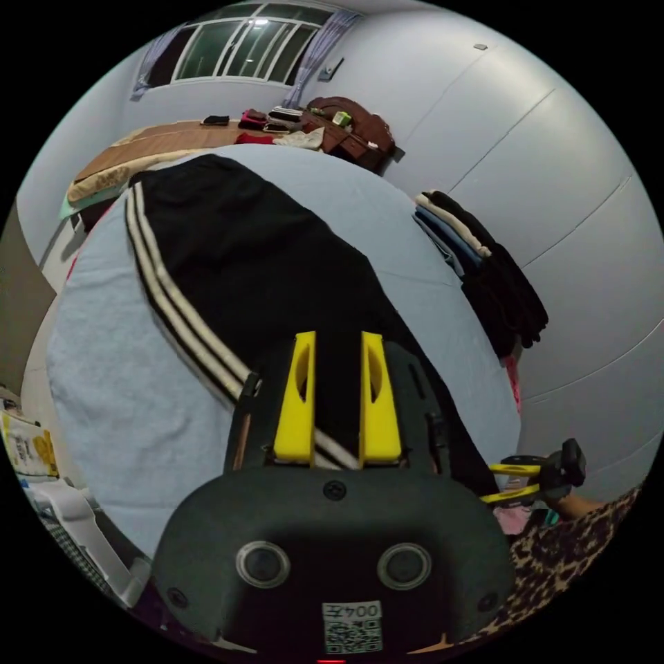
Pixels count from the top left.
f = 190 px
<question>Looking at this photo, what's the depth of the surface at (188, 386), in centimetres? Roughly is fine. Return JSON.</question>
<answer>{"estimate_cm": 15}</answer>
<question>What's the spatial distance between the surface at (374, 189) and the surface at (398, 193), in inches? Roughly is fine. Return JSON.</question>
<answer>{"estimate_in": 8}</answer>
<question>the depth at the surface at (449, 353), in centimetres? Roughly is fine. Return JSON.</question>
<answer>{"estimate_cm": 35}</answer>
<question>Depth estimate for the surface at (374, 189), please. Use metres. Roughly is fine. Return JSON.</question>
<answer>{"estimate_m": 0.56}</answer>
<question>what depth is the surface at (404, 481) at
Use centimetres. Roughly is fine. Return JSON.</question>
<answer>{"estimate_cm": 5}</answer>
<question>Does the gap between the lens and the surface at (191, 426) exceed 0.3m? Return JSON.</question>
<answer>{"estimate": false}</answer>
